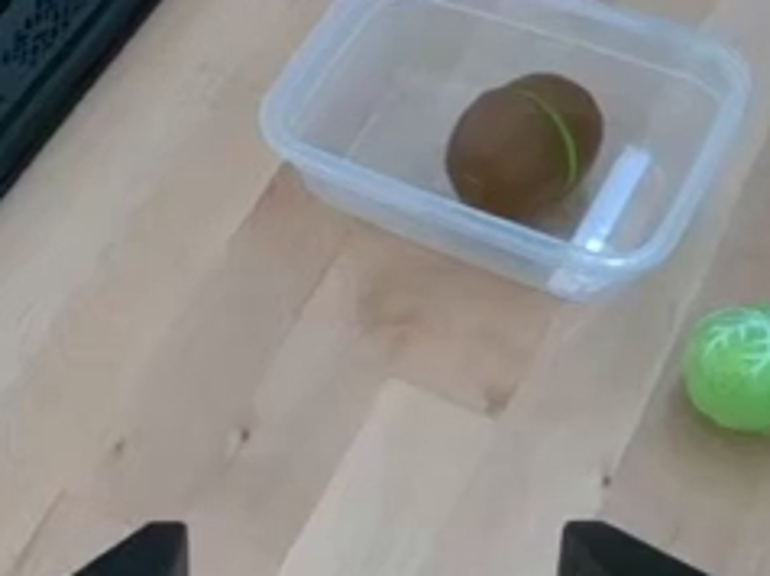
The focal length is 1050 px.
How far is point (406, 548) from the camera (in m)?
0.383
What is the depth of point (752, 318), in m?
0.364
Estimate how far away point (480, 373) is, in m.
0.412
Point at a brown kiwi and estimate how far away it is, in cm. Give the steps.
Position in the image: (525, 140)
Edges: (463, 113), (584, 174)
Size in the image = sqrt((584 - 463)^2 + (174 - 113)^2) = 136 px
Physical size ≈ 5.4 cm
Depth = focal length * physical size / size in the image = 1050 * 5.4 / 136 = 41.7 cm
